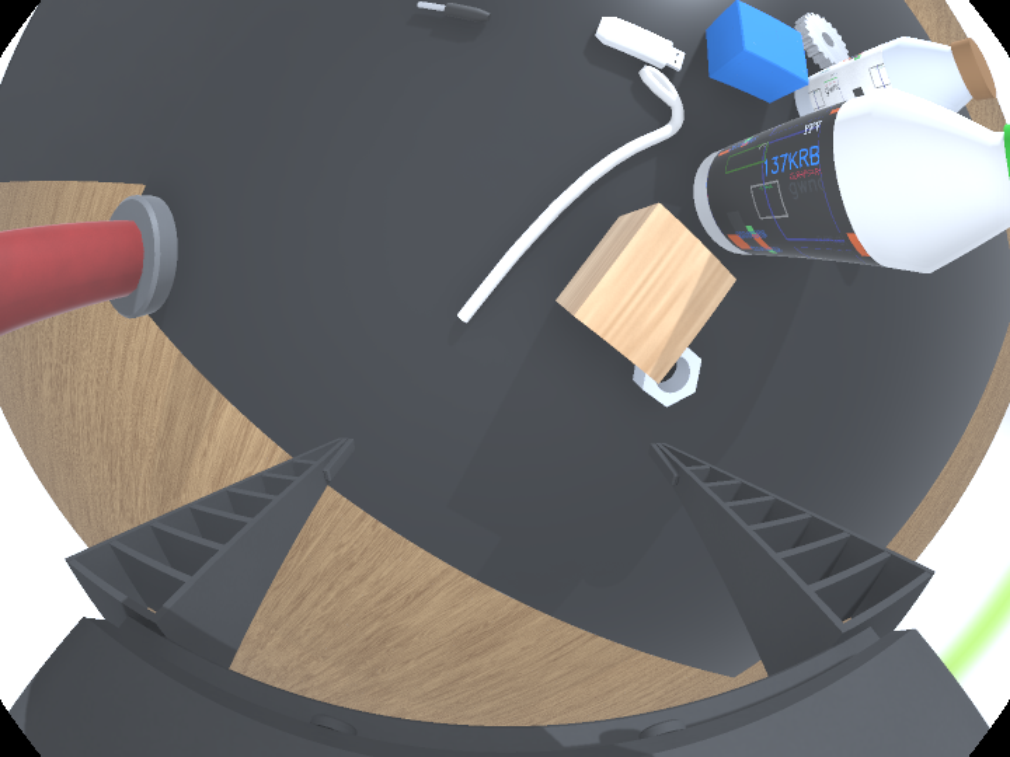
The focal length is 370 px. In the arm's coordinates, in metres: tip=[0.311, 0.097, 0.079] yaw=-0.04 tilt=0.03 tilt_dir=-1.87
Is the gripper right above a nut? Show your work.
Nut: at (675, 383)
Going straight down, the gripper lands at: (504, 370)
Gap right in the picture ≈ 0.095 m
Gap up in the picture ≈ -0.003 m
Picture right, in the arm's axes = (cos(yaw), sin(yaw)) = (cos(-0.04), sin(-0.04)) = (0.999, -0.040)
Picture up, in the arm's axes = (-sin(yaw), cos(yaw)) = (0.040, 0.999)
Move = gap right · picture right + gap up · picture up = 0.095 · (0.999, -0.040) + (-0.003) · (0.040, 0.999) = (0.095, -0.007) m
New position = tip + move = (0.311, 0.097) + (0.095, -0.007) = (0.406, 0.090) m
Length of the move = √(0.095² + (-0.007)²) = 0.095 m
Lined up (within 0.02 m)? 0.095 ≥ 0.02, so no
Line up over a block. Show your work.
Block: at (648, 289)
Going straight down, the gripper lands at: (504, 370)
Gap right in the picture ≈ 0.055 m
Gap up in the picture ≈ 0.050 m
Picture right, in the arm's axes = (cos(yaw), sin(yaw)) = (cos(-0.04), sin(-0.04)) = (0.999, -0.040)
Picture up, in the arm's axes = (-sin(yaw), cos(yaw)) = (0.040, 0.999)
Move = gap right · picture right + gap up · picture up = 0.055 · (0.999, -0.040) + 0.050 · (0.040, 0.999) = (0.057, 0.048) m
New position = tip + move = (0.311, 0.097) + (0.057, 0.048) = (0.368, 0.145) m
Length of the move = √(0.057² + 0.048²) = 0.075 m
Lined up before the move (within 0.02 m)? 0.075 ≥ 0.02, so no
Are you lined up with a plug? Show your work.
Plug: at (638, 42)
Going straight down, the gripper lands at: (504, 370)
Gap right in the picture ≈ 0.070 m
Gap up in the picture ≈ 0.189 m
Picture right, in the arm's axes = (cos(yaw), sin(yaw)) = (cos(-0.04), sin(-0.04)) = (0.999, -0.040)
Picture up, in the arm's axes = (-sin(yaw), cos(yaw)) = (0.040, 0.999)
Move = gap right · picture right + gap up · picture up = 0.070 · (0.999, -0.040) + 0.189 · (0.040, 0.999) = (0.077, 0.186) m
New position = tip + move = (0.311, 0.097) + (0.077, 0.186) = (0.388, 0.283) m
Length of the move = √(0.077² + 0.186²) = 0.201 m
Lined up (within 0.02 m)? 0.201 ≥ 0.02, so no
